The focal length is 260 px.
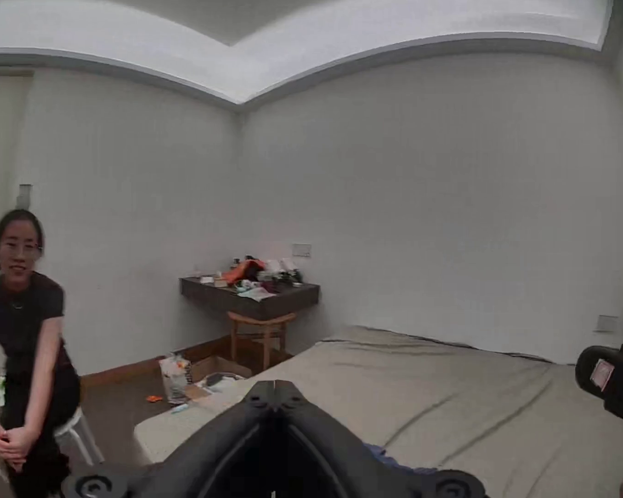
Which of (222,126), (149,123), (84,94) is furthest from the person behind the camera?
(222,126)

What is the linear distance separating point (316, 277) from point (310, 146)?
99.1cm

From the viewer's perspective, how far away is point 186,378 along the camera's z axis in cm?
128.3

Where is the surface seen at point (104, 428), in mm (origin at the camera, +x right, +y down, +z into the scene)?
(-1121, 996, 885)

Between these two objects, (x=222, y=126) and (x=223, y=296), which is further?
(x=222, y=126)

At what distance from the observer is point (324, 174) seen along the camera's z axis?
1858 millimetres

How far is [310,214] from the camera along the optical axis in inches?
75.85

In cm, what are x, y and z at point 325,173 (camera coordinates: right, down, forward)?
(11.3, -54.8, 184.9)

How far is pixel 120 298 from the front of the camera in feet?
4.883

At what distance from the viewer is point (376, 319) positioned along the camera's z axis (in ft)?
5.475

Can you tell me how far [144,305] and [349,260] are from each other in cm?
154.7

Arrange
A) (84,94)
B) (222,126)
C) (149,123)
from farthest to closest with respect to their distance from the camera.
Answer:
(222,126)
(149,123)
(84,94)

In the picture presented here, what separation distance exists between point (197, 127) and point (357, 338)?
2.067 m

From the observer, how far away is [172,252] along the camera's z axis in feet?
6.016

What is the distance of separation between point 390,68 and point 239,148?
4.945 feet

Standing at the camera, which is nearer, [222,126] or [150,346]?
[150,346]

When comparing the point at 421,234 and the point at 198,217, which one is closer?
the point at 421,234

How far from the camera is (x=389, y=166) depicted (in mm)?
1604

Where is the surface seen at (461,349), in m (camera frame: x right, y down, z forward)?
(0.892, 0.557, 1.303)

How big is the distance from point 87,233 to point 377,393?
190.6 centimetres

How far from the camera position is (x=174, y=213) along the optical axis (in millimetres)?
1836

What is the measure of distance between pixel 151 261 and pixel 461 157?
221.1cm

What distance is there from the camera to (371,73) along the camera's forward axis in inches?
63.49
